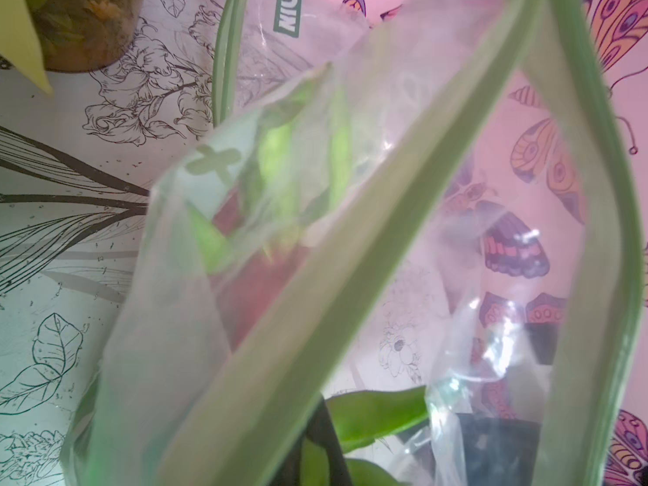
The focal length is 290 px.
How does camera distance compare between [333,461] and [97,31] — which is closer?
[333,461]

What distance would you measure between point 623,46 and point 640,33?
0.052 ft

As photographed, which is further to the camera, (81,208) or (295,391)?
(81,208)

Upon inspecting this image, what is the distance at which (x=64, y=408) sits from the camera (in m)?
0.20

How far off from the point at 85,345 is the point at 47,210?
102mm

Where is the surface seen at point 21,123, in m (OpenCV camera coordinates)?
(-0.233, -0.086, 0.211)

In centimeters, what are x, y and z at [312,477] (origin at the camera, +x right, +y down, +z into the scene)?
(-0.3, 4.8, 6.4)

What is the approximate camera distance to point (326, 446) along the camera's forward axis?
7.1 cm

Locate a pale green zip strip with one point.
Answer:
(309, 304)

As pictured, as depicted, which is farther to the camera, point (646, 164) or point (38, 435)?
point (646, 164)

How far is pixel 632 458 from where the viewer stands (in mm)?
447

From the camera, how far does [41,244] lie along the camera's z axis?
20.8cm

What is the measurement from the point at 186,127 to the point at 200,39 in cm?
10.6

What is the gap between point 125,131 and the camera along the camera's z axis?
0.846 feet

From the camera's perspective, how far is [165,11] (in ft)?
0.99

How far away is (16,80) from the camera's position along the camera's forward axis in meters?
0.21

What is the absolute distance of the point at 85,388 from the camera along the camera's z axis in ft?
0.69

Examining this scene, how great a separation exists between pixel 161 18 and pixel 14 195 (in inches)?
8.56
